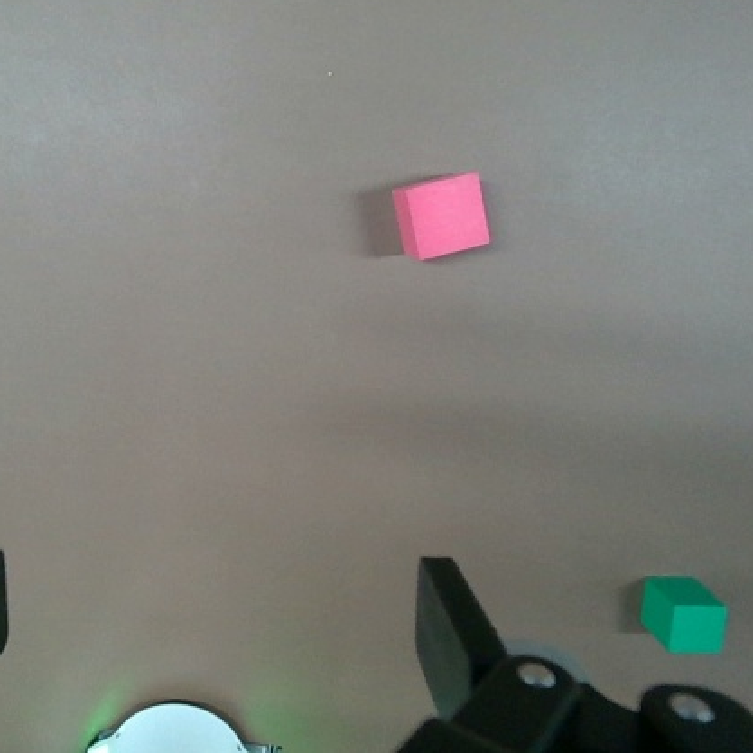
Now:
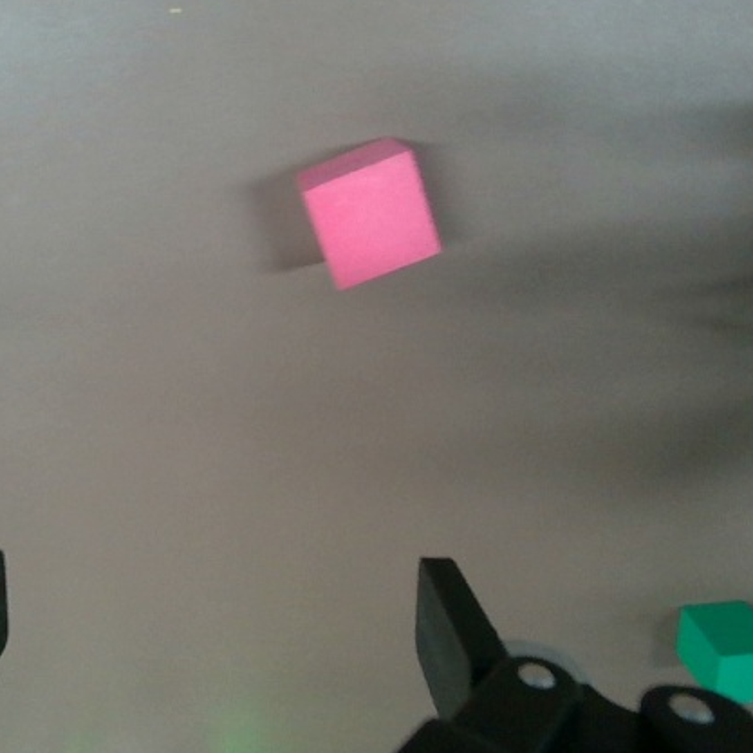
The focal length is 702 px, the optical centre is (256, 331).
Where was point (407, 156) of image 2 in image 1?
[475, 176]
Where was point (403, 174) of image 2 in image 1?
[471, 186]
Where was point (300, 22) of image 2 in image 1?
[408, 91]
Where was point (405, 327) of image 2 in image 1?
[453, 311]
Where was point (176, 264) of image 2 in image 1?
[298, 242]
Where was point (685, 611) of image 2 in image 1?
[648, 581]
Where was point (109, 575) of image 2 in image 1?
[198, 489]
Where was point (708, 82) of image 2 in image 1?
[670, 165]
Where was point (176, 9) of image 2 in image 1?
[329, 71]
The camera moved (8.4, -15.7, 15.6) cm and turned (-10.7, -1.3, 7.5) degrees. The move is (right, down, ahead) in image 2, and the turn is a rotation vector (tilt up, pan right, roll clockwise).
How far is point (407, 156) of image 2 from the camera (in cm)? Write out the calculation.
Same point in image 1: (475, 176)
Lens distortion: small
With the camera's turn undone = (475, 176) rotated by (10.7, 1.3, -7.5) degrees = (475, -2)
Shift in y = -2 - 156 = -158 px
Pixels from centre = -2 - 331 = -333 px
Depth = (focal length * move down - pixels from centre * move ahead) / shift = (702 * (-15.7) - (-333) * 15.6) / (-158) = (-11021.4 - (-5194.8)) / (-158) = -5826.6 / (-158) = 36.9 cm
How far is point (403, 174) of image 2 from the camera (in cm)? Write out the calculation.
Same point in image 1: (471, 186)
Lens distortion: small
With the camera's turn undone = (471, 186) rotated by (10.7, 1.3, -7.5) degrees = (471, 10)
Shift in y = 10 - 174 = -164 px
Pixels from centre = 10 - 331 = -321 px
Depth = (focal length * move down - pixels from centre * move ahead) / shift = (702 * (-15.7) - (-321) * 15.6) / (-164) = (-11021.4 - (-5007.6)) / (-164) = -6013.8 / (-164) = 36.7 cm
